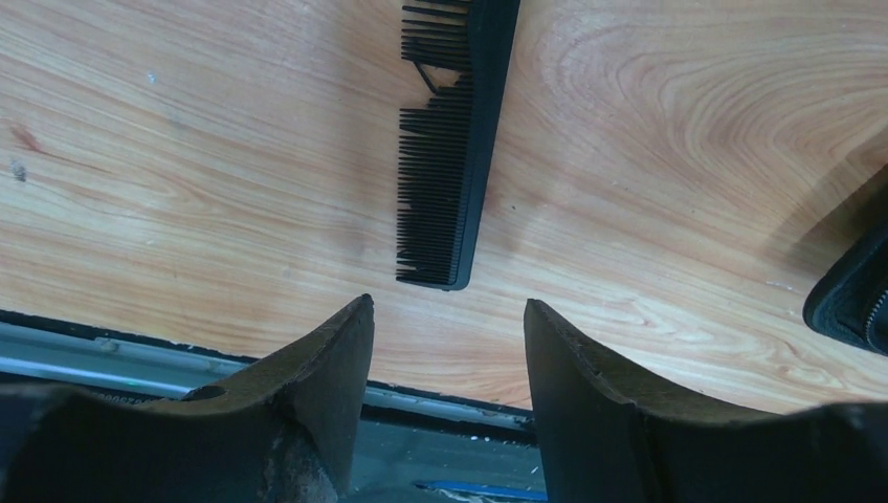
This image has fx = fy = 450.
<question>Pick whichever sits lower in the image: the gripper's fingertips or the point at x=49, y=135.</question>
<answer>the gripper's fingertips</answer>
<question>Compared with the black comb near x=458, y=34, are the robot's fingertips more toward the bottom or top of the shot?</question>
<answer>bottom</answer>
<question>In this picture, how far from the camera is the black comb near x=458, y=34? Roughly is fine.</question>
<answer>4 inches</answer>
